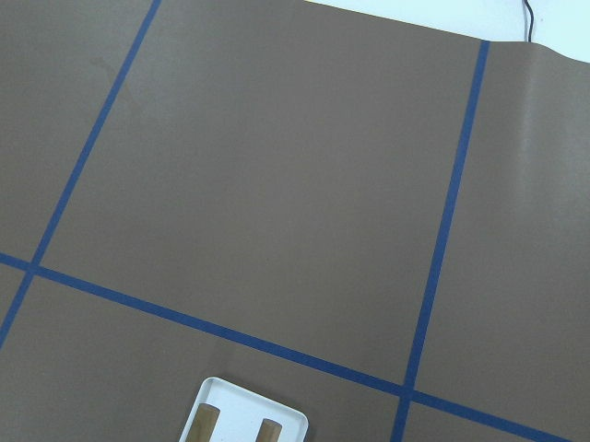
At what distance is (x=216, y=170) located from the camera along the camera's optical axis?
0.472m

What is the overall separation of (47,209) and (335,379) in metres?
0.358

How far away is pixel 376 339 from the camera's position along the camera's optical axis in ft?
1.362

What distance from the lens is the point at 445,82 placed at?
48.3 centimetres

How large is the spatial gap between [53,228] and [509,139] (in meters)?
0.503

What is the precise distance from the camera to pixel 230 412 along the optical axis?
0.404 m

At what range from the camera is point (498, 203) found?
0.442 meters

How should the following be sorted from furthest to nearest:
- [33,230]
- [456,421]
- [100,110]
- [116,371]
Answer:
[100,110], [33,230], [116,371], [456,421]

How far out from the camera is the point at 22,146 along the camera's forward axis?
49.6 cm

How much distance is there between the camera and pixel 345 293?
1.406ft

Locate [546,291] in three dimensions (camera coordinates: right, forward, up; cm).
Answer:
(24.4, 41.6, -6.6)

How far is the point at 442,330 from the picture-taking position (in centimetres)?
41.3

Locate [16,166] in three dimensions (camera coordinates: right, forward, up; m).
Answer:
(-0.320, 0.490, 0.066)

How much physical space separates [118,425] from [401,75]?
47.1 centimetres

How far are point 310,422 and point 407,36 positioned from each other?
434mm

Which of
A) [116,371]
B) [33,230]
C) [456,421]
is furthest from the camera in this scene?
[33,230]

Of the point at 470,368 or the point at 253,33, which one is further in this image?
the point at 253,33

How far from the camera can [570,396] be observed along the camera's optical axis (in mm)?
390

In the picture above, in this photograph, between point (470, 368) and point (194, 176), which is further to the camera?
point (194, 176)

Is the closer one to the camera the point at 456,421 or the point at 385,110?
the point at 456,421

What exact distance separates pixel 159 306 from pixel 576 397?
405 millimetres

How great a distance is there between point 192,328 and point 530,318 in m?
0.330

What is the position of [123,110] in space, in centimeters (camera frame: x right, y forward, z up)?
(-20.1, 50.0, 13.1)
